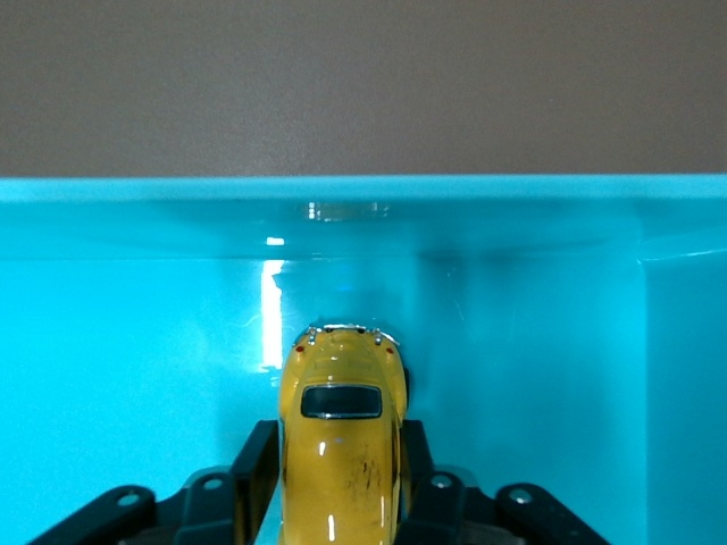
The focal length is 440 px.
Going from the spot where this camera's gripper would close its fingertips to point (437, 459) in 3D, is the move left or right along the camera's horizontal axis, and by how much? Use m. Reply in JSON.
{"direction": "right", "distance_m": 0.039}

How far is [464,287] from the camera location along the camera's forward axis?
0.172m

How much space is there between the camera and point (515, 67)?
175 millimetres

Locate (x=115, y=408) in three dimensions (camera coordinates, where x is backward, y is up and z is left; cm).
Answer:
(-17.3, -5.2, 10.0)

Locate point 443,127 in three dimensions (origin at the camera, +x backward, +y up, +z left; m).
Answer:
(-0.174, 0.059, -0.030)

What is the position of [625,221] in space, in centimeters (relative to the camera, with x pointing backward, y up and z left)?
(-10.4, 1.3, -6.1)

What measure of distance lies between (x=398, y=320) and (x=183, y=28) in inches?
5.62

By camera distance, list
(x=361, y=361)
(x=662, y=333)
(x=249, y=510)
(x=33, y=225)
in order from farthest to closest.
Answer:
(x=662, y=333) > (x=361, y=361) > (x=249, y=510) > (x=33, y=225)

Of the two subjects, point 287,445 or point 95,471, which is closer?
point 287,445

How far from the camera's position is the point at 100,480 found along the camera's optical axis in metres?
0.173

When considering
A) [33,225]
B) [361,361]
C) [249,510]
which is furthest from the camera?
[361,361]

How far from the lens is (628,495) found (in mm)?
178

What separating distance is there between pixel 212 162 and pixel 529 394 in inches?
6.12

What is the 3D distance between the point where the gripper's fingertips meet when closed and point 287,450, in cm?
2.9

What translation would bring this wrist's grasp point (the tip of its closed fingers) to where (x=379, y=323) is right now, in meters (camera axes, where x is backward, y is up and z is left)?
(-0.007, 0.045, -0.015)

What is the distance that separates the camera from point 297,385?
0.149 metres

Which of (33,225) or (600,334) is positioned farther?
(600,334)

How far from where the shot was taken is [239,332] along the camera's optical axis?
17.1 centimetres

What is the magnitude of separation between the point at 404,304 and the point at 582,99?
10.9cm

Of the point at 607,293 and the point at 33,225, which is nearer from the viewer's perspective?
the point at 33,225

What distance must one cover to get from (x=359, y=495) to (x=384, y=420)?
24 millimetres

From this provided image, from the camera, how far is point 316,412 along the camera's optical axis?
0.457 ft

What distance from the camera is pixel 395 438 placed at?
0.144 meters

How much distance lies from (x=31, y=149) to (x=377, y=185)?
0.166 metres

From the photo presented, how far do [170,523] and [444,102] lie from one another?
6.55 inches

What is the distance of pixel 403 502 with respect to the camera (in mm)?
144

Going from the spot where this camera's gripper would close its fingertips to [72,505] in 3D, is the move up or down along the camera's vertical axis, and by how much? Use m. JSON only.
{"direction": "down", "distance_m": 0.028}
